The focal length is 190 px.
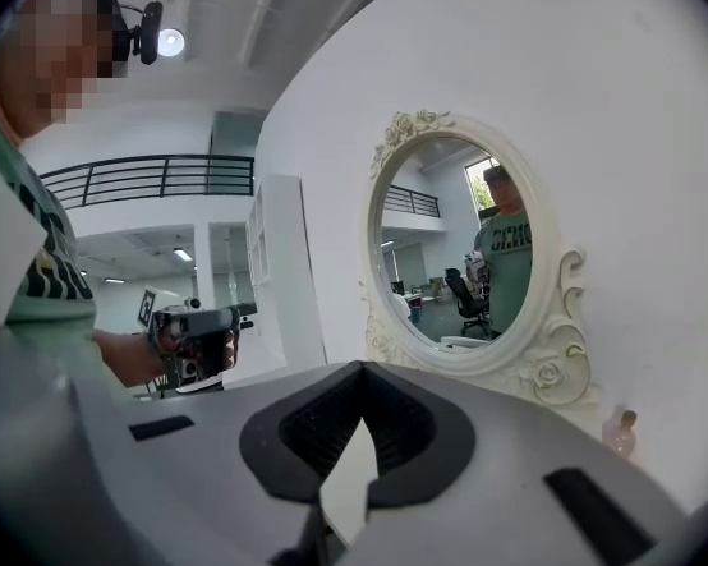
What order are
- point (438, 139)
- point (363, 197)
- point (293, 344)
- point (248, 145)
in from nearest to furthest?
point (438, 139) < point (363, 197) < point (293, 344) < point (248, 145)

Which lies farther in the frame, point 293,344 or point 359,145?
point 293,344

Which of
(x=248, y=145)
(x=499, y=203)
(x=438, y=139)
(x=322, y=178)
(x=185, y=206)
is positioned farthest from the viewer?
(x=248, y=145)

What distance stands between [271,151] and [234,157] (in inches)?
75.68

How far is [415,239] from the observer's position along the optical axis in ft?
1.76

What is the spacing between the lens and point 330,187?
86.3cm

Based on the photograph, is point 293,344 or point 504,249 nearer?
point 504,249

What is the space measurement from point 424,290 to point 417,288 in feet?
0.09

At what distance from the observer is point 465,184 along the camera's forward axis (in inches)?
15.08

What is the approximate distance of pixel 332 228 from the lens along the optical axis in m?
0.89

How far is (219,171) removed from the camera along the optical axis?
2.84 metres

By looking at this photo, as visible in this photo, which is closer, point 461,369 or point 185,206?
point 461,369

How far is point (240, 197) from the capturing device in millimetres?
2879

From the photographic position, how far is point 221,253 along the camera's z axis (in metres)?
3.34

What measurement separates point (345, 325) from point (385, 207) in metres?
0.56

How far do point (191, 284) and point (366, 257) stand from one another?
14.568ft

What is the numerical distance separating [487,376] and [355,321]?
0.55m

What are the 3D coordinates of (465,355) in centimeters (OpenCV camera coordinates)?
(27.4, 18.3, 42.5)

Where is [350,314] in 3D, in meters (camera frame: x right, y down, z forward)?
(-0.014, 0.143, 0.856)

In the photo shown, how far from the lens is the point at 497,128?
262 mm

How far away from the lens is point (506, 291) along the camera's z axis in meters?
0.34

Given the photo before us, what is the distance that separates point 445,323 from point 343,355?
638mm

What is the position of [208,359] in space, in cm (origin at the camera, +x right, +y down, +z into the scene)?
(-21.9, 11.9, 24.7)
